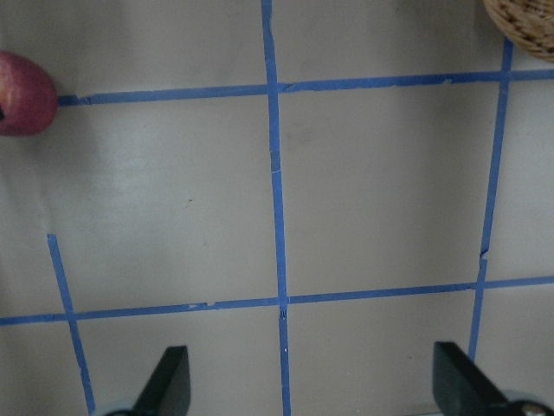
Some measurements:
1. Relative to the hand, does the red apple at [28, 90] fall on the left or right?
Left, as far as I can tell.
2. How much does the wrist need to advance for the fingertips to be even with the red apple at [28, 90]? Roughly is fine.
Looks like 0.19 m.
